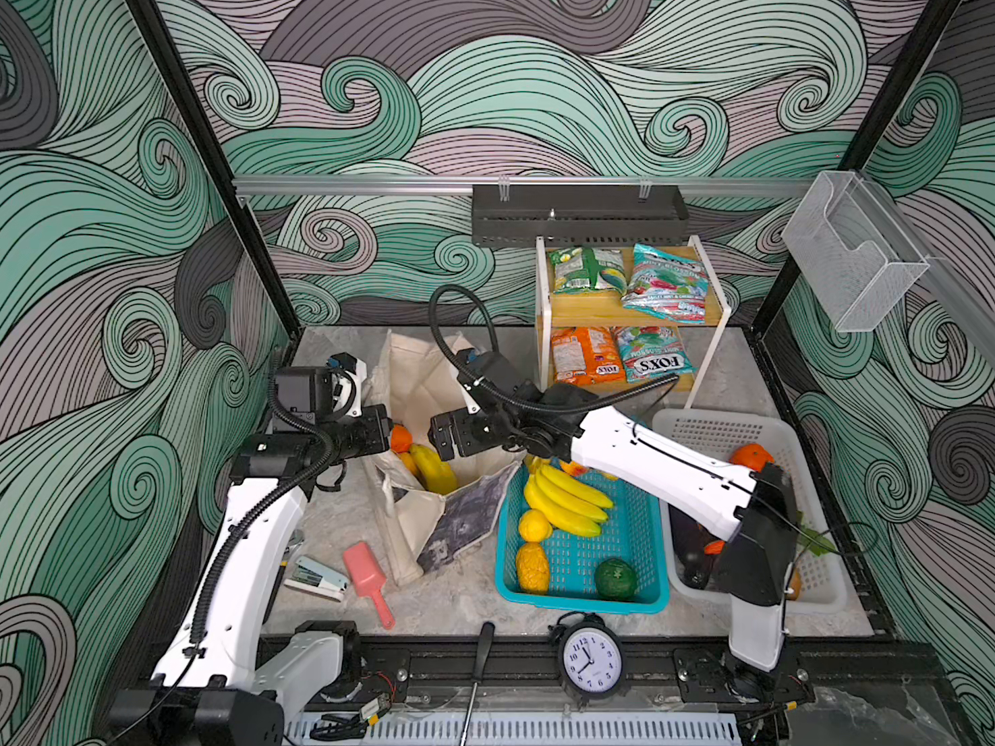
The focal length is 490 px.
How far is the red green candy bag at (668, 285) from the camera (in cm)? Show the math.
Actual size ≈ 11.6 cm
Edges: (632, 277), (705, 293)
Apparent size = √((705 - 632)² + (293 - 277)²) = 75 px
Depth = focal length · actual size / apparent size = 490 · 11.6 / 75 = 75.8 cm
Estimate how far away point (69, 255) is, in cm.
63.3
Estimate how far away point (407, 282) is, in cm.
118.4
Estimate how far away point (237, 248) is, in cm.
103.0
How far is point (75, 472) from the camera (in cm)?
64.8
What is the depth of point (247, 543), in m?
0.449
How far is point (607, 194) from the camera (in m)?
0.963
